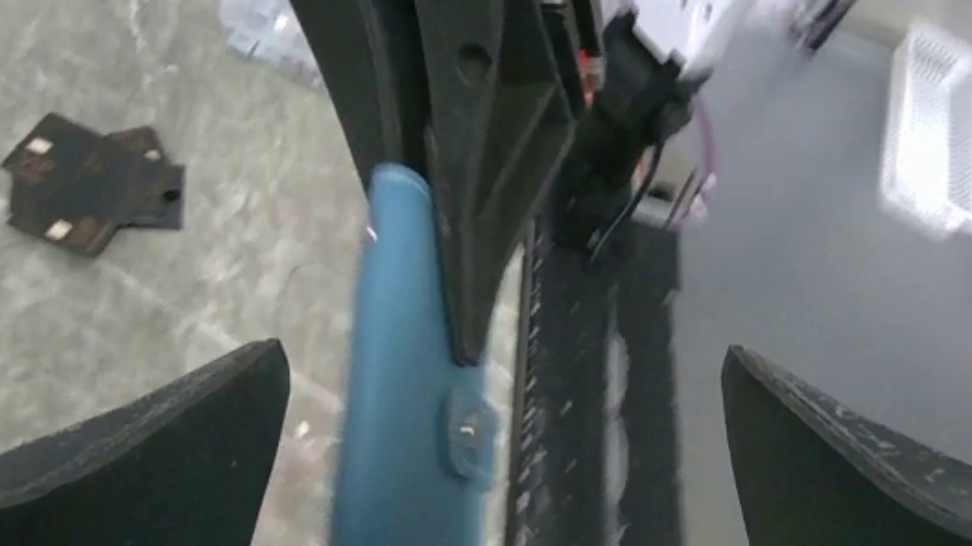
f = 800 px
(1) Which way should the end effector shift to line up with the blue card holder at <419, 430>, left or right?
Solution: Left.
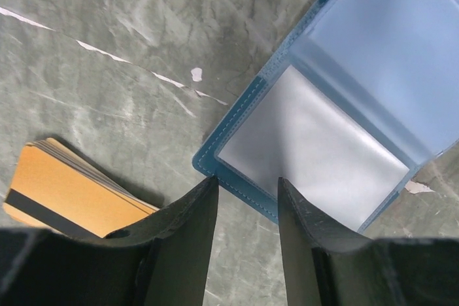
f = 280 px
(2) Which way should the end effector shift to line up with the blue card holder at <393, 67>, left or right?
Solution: Right.
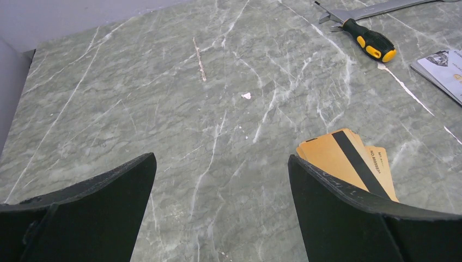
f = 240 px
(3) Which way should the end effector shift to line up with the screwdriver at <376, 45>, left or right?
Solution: Right.
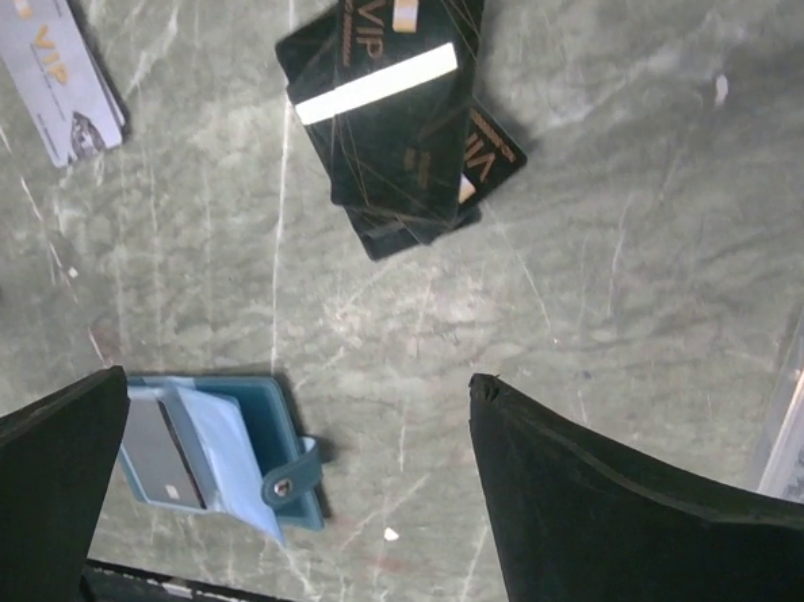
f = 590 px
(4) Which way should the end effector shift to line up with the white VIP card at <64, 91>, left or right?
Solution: Left.
